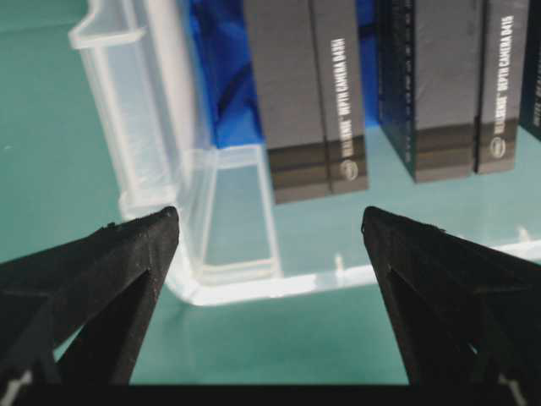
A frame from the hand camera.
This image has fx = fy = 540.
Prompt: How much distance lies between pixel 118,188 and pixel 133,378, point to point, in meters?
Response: They're about 0.203 m apart.

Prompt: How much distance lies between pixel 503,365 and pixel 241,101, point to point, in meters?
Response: They're about 0.293 m apart.

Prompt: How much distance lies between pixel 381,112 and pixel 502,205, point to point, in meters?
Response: They're about 0.101 m apart.

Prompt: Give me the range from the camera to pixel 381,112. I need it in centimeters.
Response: I'd say 36.0 cm.

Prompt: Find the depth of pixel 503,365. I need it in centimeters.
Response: 8.7 cm from the camera.

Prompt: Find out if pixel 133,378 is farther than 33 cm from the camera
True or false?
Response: True

